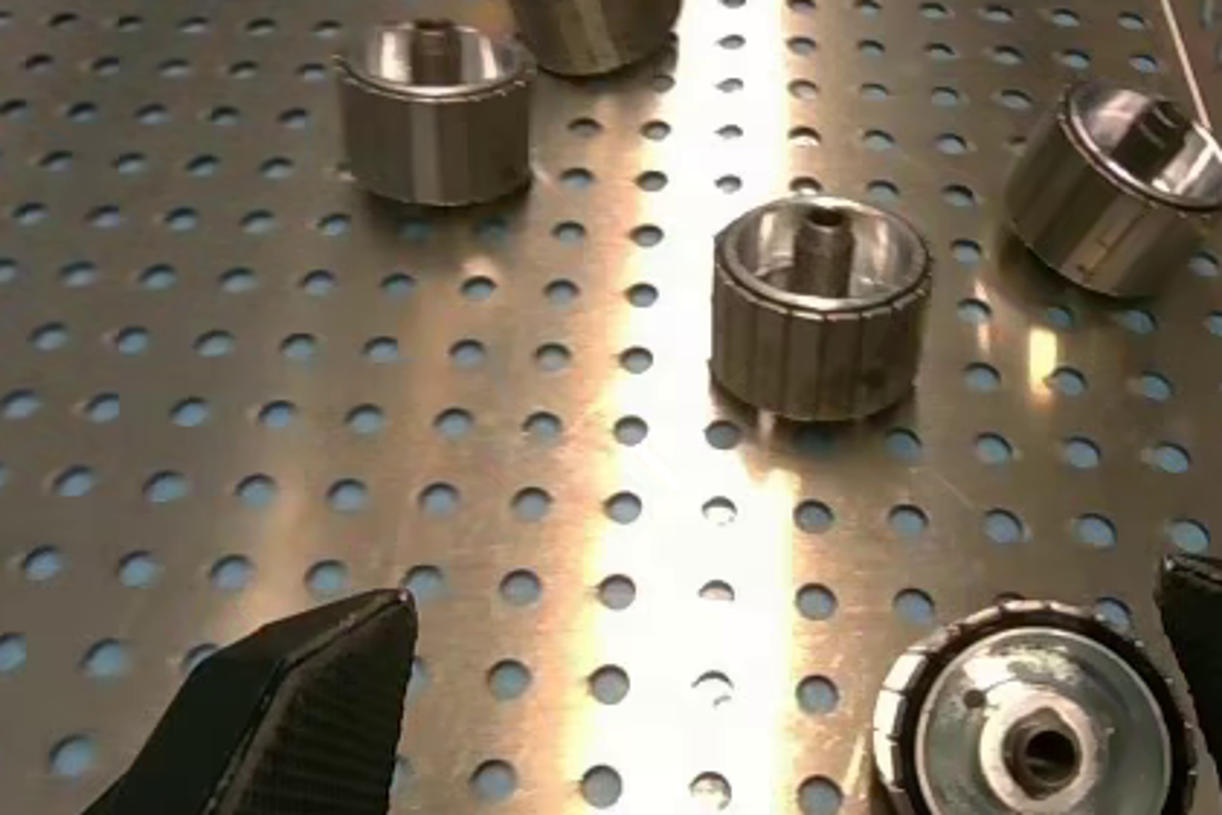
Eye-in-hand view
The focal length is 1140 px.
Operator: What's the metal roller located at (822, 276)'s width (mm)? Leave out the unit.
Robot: 33
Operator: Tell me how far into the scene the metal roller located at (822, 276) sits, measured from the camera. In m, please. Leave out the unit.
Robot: 0.183
